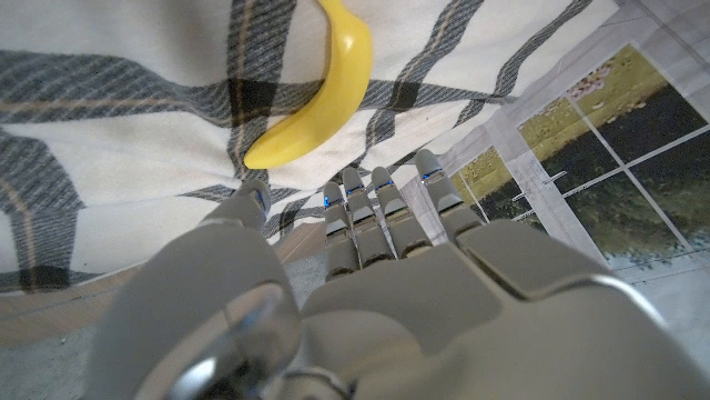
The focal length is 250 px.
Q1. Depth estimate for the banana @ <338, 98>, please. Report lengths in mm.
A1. roughly 201mm

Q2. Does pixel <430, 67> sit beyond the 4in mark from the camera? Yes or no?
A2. yes

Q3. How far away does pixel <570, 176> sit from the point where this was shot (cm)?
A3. roughly 37.4cm

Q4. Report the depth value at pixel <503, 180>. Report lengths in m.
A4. roughly 0.448m

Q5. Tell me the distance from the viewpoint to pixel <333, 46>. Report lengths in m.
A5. roughly 0.177m

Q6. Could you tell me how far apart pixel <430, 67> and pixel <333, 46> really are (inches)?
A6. roughly 5.1in

